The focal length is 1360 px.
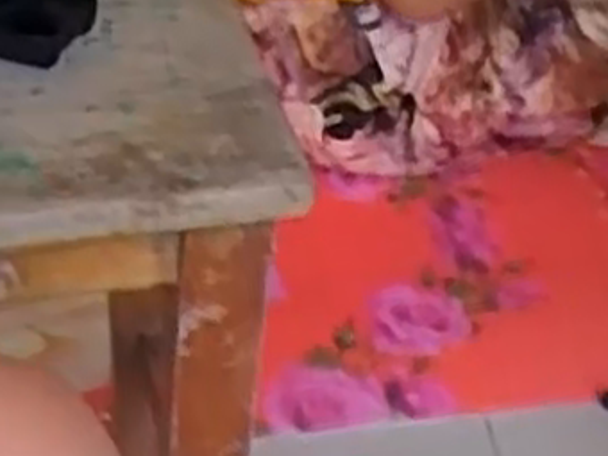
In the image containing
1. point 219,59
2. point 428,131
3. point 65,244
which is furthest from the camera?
point 428,131

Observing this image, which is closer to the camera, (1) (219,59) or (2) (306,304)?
(1) (219,59)

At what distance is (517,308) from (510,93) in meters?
0.194

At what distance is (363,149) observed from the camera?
50.13 inches

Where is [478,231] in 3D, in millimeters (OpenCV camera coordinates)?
(160, 4, 1261)

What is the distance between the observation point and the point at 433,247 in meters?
1.219

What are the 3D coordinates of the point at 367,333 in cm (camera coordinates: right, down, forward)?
(5.3, 8.8, 112.9)

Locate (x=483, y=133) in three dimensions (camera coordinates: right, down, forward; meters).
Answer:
(0.166, -0.087, 1.275)

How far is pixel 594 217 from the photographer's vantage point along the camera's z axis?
126.3 centimetres

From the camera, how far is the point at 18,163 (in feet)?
1.835

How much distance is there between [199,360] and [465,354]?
528 mm

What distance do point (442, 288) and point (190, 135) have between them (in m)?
0.654

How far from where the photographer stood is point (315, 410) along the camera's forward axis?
109.6 cm

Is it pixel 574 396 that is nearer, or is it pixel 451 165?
pixel 574 396

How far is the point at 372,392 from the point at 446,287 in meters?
0.161

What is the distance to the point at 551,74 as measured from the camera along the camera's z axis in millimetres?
1223

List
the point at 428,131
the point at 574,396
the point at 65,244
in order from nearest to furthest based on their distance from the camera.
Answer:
the point at 65,244, the point at 574,396, the point at 428,131

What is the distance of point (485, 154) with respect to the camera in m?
1.308

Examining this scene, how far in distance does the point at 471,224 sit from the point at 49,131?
736mm

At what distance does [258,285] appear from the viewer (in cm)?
59.9

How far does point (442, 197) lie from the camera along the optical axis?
1.304 metres

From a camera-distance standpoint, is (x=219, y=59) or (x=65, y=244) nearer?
(x=65, y=244)

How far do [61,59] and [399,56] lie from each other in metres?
0.634
